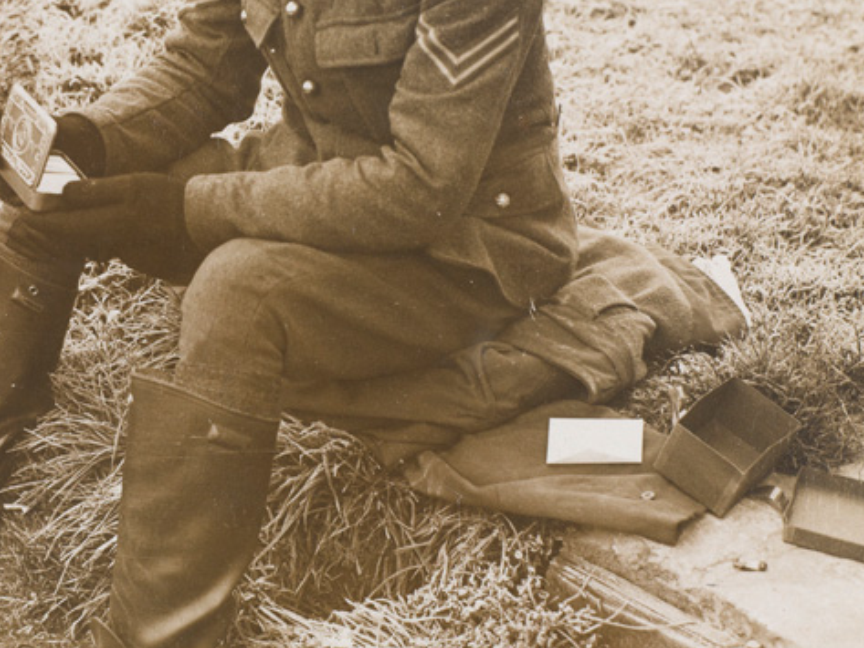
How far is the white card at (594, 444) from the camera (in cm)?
260.9
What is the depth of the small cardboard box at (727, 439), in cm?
257.6
